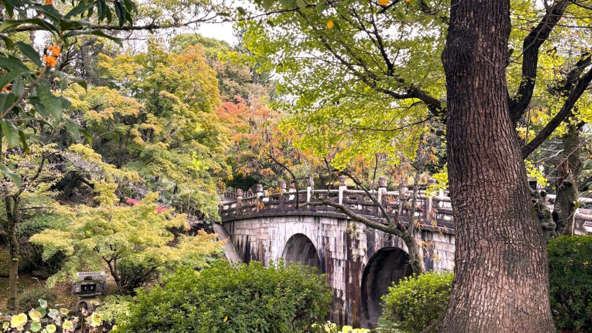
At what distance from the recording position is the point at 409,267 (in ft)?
47.1

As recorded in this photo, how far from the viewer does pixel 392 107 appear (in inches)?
271

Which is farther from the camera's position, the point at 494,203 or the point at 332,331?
the point at 332,331

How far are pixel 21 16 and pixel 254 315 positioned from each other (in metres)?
3.33

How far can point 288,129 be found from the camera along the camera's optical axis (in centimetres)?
704

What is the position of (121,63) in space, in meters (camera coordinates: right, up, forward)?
(-5.83, 3.43, 14.18)

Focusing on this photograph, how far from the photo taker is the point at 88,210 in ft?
33.3

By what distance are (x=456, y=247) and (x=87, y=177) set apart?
42.9 feet

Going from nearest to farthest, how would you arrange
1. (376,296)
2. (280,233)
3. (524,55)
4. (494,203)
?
(494,203) < (524,55) < (376,296) < (280,233)

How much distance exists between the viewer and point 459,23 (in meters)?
3.71

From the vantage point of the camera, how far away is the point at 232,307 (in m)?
4.16

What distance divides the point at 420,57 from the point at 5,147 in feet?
31.4

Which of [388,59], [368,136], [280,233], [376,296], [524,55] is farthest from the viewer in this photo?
[280,233]

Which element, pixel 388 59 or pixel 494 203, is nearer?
pixel 494 203

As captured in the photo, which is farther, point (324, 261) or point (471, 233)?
point (324, 261)

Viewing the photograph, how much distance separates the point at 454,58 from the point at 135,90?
13.9 m

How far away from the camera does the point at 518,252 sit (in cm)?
331

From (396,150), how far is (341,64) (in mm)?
3294

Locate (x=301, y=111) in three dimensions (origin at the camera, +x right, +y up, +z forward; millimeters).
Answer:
(85, 846, 6562)

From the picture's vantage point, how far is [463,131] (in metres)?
3.60

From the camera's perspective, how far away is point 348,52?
18.4 feet

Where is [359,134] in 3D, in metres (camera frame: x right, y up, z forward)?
(0.98, 0.49, 6.50)

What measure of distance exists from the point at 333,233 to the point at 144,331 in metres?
12.1
